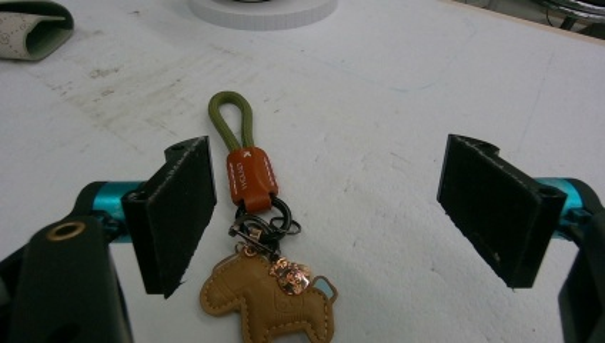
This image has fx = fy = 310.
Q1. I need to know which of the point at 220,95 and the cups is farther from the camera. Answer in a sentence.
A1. I can't tell, because I don't see any cups.

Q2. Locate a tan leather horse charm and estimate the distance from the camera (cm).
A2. 264,299, 12.2 cm

